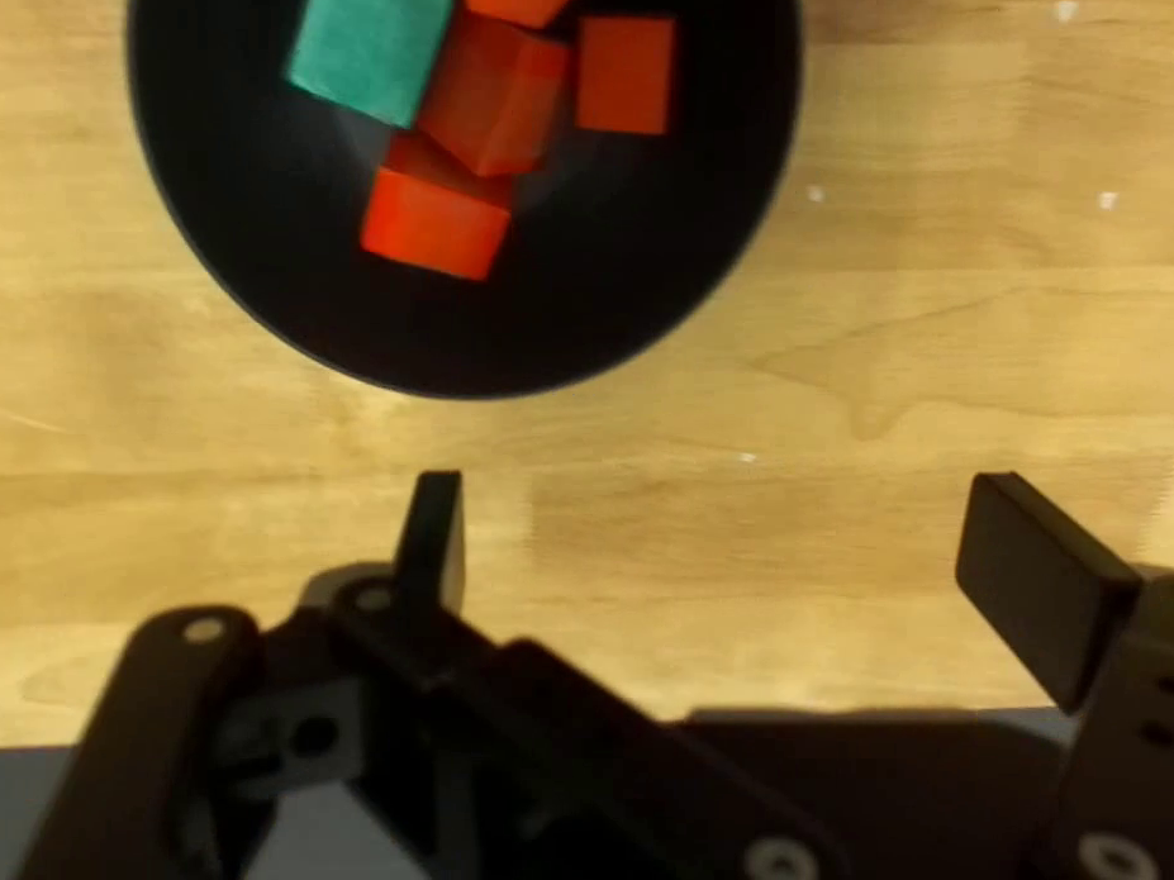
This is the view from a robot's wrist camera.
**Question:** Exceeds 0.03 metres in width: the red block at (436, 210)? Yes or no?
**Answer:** yes

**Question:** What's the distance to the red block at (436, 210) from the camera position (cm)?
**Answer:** Estimated at 27.2 centimetres.

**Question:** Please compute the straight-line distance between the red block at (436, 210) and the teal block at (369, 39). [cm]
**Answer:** Roughly 4.9 centimetres.

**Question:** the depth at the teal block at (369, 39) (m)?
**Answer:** I'd estimate 0.255 metres.

